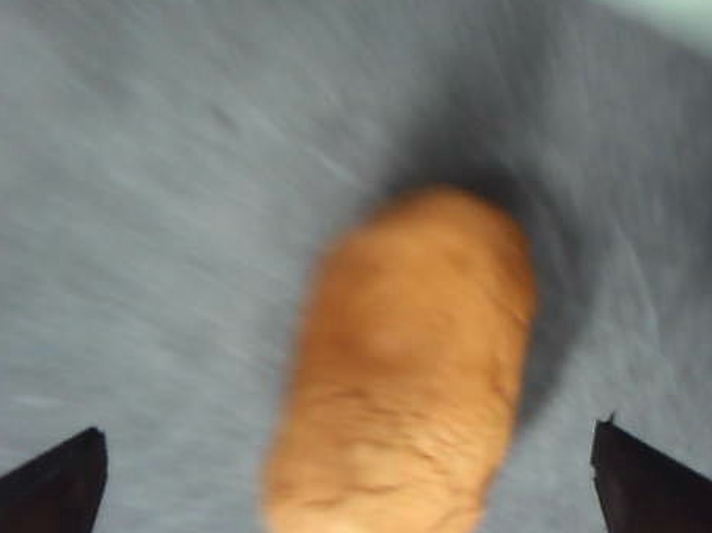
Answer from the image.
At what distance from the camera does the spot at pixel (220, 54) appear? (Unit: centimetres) 17.8 cm
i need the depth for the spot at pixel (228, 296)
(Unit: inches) 7.4 in
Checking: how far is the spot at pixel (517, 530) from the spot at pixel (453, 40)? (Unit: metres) 0.125 m
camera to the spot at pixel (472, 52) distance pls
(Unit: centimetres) 16.7 cm
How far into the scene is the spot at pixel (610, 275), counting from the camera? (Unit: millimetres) 170 mm
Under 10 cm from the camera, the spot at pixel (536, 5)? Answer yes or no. No
